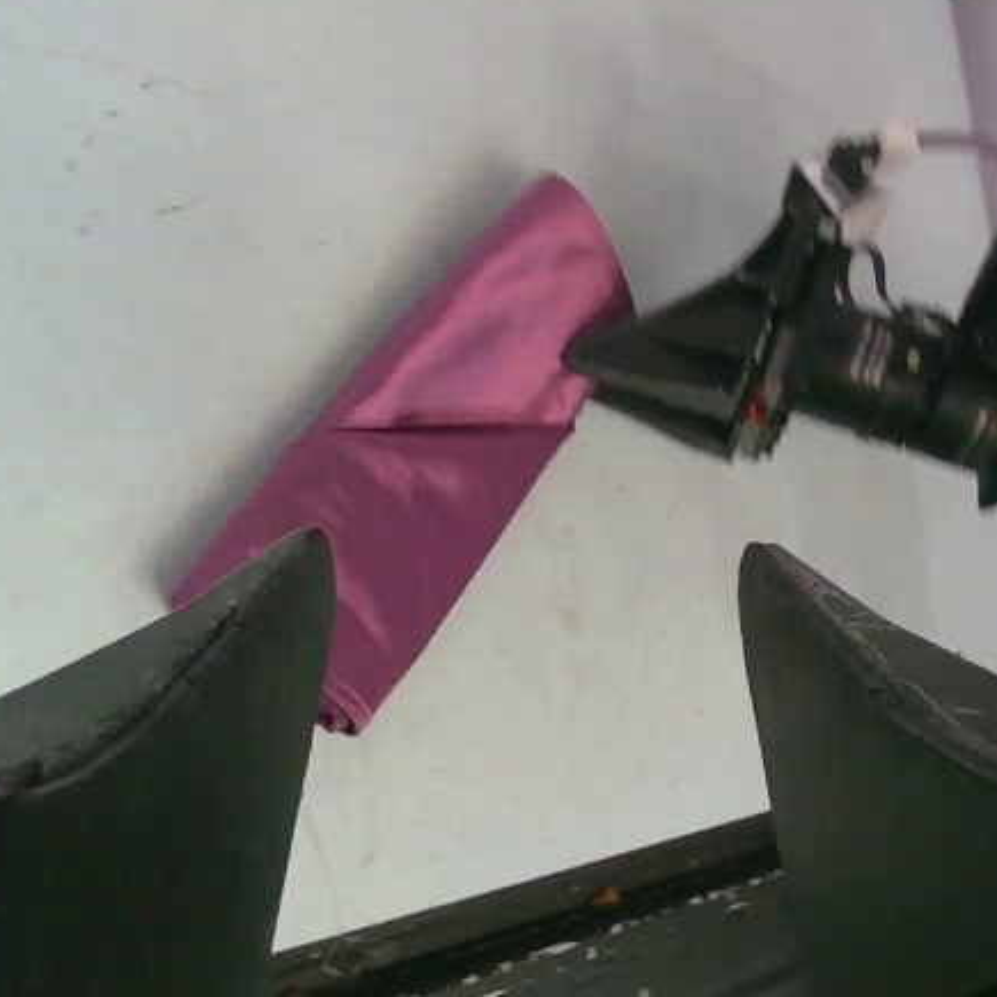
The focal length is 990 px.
On which side, left or right, of the fingers is the cloth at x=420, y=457?
(1) right (2) left
(2) left
Along the approach direction, how far must the gripper still advance to reach the cloth?
(1) 15.8 centimetres (2) 35.9 centimetres (3) 23.8 centimetres
(1) 15.8 centimetres
